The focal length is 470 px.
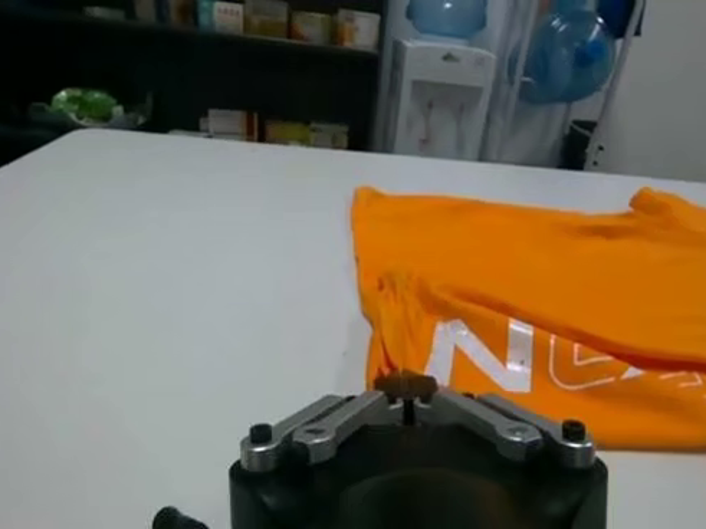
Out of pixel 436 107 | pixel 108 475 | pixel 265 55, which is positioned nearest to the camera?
pixel 108 475

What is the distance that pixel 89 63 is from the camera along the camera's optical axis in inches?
70.28

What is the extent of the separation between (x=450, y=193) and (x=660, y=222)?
0.23 meters

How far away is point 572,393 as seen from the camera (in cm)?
25.2

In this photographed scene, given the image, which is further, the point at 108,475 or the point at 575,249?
the point at 575,249

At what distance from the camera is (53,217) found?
1.273 feet

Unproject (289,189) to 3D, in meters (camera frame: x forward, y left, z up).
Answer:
(0.491, 0.064, 0.077)

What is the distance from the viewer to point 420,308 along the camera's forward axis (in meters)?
0.31

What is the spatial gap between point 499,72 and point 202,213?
166.6 cm

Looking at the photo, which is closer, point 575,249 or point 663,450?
point 663,450

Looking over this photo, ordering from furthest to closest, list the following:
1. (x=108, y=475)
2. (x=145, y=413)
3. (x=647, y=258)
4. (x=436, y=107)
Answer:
(x=436, y=107) > (x=647, y=258) > (x=145, y=413) > (x=108, y=475)

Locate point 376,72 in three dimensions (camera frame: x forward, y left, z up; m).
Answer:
(1.771, -0.088, 0.718)

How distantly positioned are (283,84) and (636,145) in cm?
153.1

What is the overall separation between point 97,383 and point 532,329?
0.806ft

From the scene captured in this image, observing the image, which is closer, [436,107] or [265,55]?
[436,107]

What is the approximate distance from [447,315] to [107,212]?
11.69 inches

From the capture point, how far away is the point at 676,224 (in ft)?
1.58

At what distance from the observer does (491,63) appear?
4.871ft

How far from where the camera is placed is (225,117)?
178.3cm

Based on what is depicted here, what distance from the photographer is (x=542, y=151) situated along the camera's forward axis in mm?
2000

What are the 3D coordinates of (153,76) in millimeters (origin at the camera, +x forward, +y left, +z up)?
(1811, 747, 702)

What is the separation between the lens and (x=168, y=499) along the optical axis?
7.30 inches

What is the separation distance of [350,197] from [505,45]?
1.58 meters
